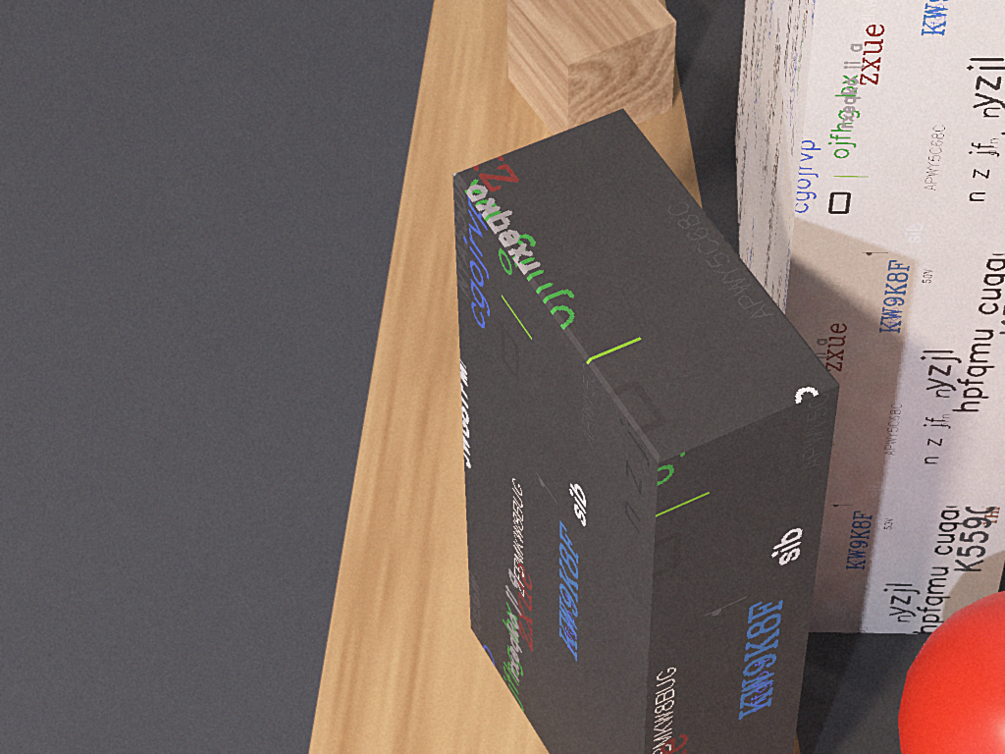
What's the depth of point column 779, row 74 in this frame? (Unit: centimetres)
59.2 centimetres
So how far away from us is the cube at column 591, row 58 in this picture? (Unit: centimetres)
73.7 centimetres
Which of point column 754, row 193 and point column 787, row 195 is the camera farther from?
point column 754, row 193
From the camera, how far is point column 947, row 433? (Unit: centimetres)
59.7 centimetres
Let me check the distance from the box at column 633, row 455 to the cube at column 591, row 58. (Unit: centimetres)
25.3 centimetres
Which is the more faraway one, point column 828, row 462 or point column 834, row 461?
point column 834, row 461
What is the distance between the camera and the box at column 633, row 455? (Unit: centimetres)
50.4 centimetres
